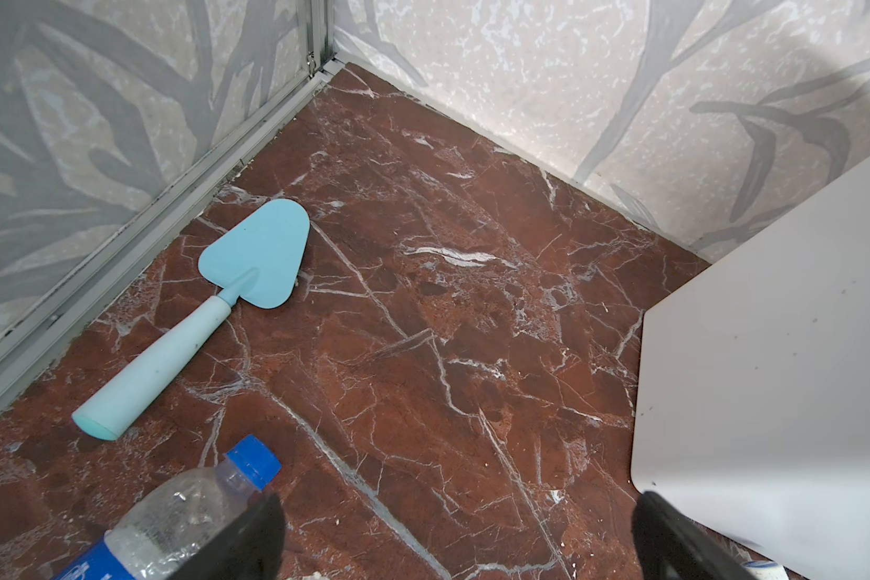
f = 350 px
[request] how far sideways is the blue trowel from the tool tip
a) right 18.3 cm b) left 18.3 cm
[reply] b
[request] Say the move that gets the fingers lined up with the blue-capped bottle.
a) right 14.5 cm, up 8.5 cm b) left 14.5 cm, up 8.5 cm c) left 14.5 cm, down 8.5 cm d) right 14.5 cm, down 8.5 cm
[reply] c
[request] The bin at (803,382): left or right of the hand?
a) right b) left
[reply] a
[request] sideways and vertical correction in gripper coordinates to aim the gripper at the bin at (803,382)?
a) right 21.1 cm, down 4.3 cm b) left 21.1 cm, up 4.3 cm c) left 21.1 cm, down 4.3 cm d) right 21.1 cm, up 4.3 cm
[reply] a
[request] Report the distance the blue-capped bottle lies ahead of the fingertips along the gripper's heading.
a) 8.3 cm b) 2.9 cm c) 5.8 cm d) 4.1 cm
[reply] c
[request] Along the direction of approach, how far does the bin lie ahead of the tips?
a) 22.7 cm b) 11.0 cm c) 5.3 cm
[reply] b
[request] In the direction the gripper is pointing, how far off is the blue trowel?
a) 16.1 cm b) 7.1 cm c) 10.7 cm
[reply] a
